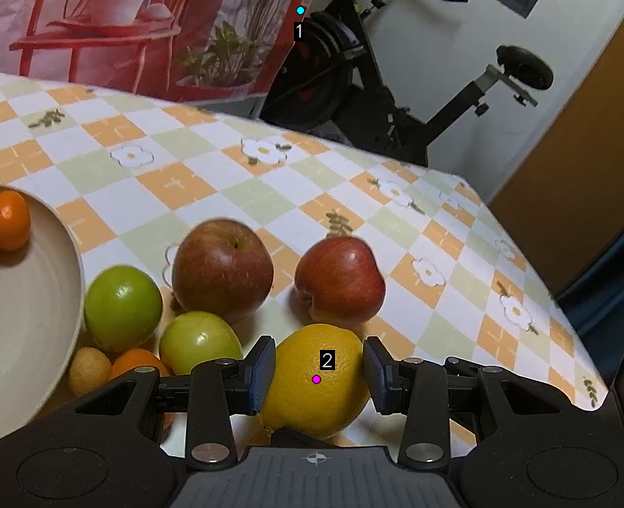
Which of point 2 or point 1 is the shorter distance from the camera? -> Point 2
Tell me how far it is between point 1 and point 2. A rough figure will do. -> About 1.28 meters
